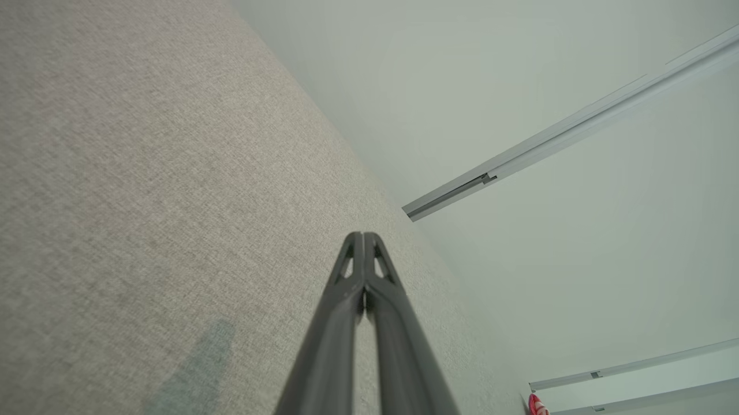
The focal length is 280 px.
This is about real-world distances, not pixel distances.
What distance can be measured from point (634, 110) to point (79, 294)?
0.851 metres

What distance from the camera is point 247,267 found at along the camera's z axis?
0.172m

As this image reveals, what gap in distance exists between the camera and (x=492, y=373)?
1.392 feet

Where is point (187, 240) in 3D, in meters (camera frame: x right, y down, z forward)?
(-0.098, 0.010, 0.151)

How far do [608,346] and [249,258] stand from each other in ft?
4.209

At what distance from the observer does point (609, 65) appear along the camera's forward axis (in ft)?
1.724

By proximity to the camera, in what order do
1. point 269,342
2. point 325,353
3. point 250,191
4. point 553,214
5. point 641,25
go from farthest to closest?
point 553,214
point 641,25
point 250,191
point 269,342
point 325,353

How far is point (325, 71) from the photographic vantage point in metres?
0.601

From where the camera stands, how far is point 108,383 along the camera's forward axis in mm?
104

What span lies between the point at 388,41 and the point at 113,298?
0.613m

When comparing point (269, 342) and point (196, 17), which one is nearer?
point (269, 342)

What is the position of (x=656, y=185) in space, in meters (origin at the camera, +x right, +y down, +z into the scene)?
(0.687, -0.088, 0.645)

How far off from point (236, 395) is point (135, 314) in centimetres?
6.0

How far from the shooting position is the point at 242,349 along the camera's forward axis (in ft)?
0.487

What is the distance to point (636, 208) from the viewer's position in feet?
2.263

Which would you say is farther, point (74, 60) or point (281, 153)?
point (281, 153)

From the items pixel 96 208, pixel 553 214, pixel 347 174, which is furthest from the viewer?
pixel 553 214

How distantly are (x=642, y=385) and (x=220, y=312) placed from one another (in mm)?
1422

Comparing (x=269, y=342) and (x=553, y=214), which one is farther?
(x=553, y=214)

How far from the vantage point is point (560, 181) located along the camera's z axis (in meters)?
0.691

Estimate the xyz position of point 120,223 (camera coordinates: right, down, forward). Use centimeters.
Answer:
(-11.7, 0.1, 12.9)

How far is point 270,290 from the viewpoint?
0.177 m

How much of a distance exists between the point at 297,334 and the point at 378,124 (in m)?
0.570
